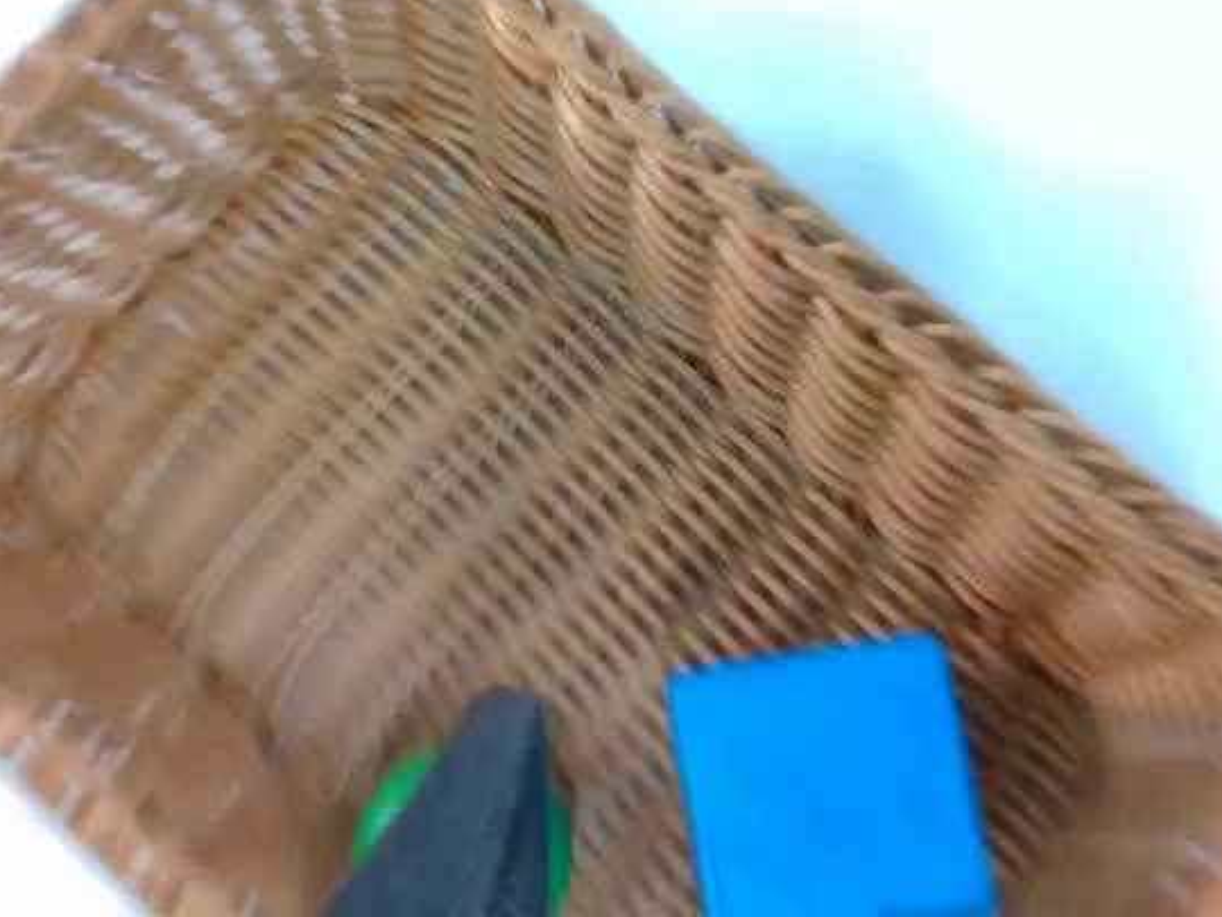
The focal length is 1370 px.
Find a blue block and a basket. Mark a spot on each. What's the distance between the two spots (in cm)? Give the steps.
Blue block: at (824, 770), depth ≈ 25.0 cm
Basket: at (363, 363), depth ≈ 32.2 cm
Offset across the image ≈ 12.3 cm
Depth offset = 32.2 − 25.0 = 7.2 cm
Distance = √(offset across the image² + depth offset²) = √(12.3² + 7.2²) = 14.3 cm
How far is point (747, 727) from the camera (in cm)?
25.2
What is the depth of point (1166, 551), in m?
0.259
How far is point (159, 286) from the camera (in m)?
0.326
